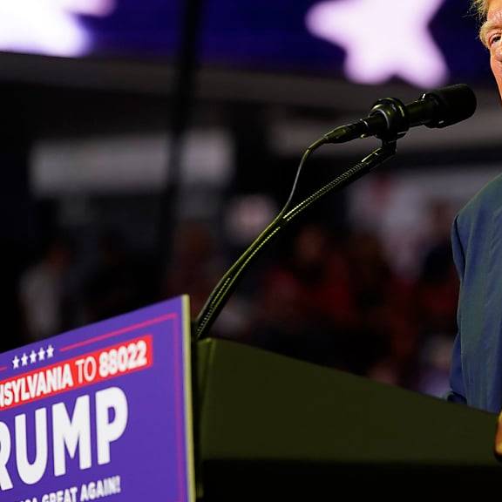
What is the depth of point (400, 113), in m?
6.69
